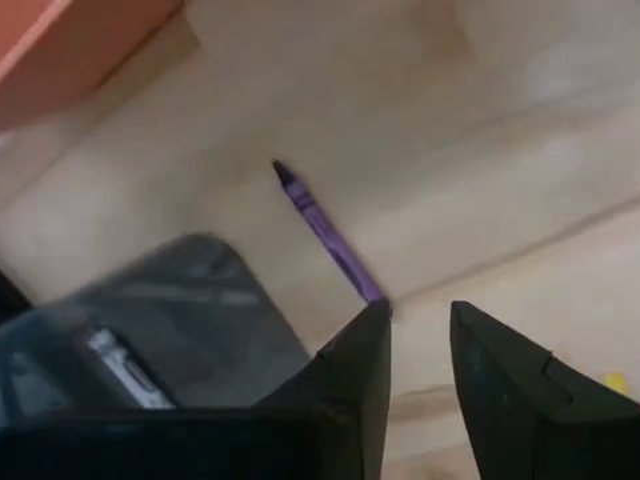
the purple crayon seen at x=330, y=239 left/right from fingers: Left 3.5 cm
